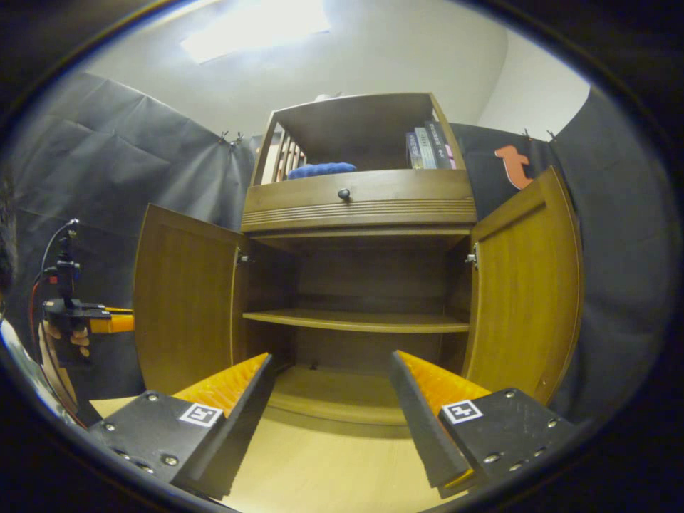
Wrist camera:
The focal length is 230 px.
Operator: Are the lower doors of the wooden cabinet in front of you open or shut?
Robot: Wide open
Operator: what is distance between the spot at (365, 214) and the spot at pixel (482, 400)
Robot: 44.6 cm.
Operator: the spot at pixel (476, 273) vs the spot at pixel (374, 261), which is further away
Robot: The spot at pixel (374, 261).
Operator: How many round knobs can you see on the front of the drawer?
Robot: One
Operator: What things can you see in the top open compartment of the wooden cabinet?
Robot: I can see a few upright books on the right, a blue bumpy item, and some pale upright slats on the left.
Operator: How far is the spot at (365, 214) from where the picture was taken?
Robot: 47.6 cm.
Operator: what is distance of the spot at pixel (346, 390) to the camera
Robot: 63.0 cm.
